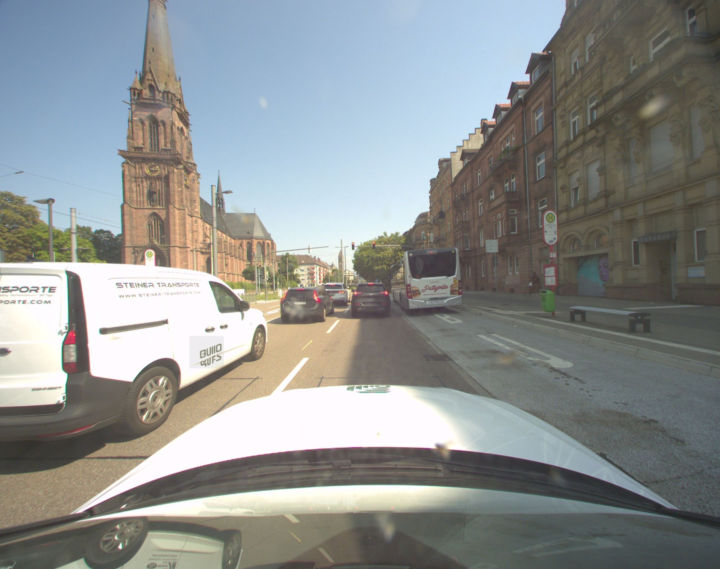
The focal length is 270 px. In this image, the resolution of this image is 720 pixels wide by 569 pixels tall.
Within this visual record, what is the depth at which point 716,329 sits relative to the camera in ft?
20.7

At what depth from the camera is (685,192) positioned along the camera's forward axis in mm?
10958

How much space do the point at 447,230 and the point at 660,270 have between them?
32.1 meters

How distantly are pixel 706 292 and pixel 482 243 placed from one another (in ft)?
72.4

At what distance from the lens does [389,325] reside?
9956 millimetres

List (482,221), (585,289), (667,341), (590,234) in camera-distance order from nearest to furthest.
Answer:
1. (667,341)
2. (590,234)
3. (585,289)
4. (482,221)

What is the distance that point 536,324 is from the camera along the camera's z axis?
763 cm

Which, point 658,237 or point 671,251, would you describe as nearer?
point 658,237

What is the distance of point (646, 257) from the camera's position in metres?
12.5

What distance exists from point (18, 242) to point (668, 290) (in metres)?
76.7

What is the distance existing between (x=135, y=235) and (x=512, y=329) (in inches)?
3118

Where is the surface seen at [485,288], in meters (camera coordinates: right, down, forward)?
(13.66, 0.65, 30.47)

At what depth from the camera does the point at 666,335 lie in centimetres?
571

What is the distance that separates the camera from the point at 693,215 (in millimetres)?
10971

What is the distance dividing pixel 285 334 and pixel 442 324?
5329 millimetres

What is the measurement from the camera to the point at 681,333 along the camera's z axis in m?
5.91

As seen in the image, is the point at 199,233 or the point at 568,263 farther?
the point at 199,233

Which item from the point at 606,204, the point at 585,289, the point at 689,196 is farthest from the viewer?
the point at 585,289

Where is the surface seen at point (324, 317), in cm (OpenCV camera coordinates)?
(-169, 143, 1136)

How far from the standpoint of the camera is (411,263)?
480 inches

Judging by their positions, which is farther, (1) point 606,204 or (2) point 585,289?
(2) point 585,289

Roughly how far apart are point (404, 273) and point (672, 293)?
12434mm

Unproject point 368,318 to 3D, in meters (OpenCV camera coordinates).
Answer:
(0.17, 1.59, 12.26)
